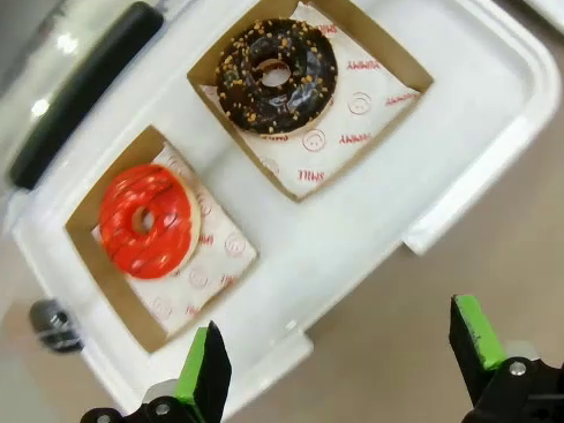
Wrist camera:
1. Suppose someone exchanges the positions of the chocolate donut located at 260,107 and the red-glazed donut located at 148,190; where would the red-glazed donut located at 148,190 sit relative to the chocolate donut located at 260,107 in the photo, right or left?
Right
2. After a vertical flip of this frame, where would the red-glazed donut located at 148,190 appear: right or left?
Left
